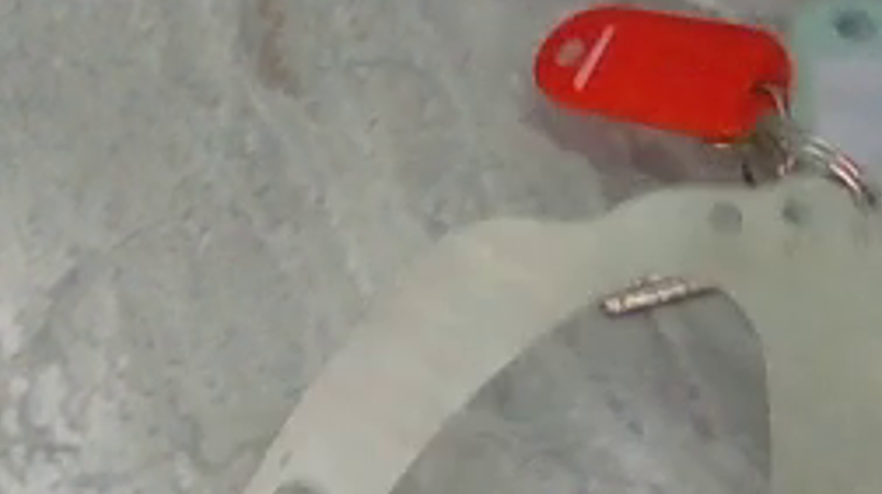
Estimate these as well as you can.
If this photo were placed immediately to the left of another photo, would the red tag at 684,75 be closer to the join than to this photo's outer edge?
yes
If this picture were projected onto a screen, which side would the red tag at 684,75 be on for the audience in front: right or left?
right
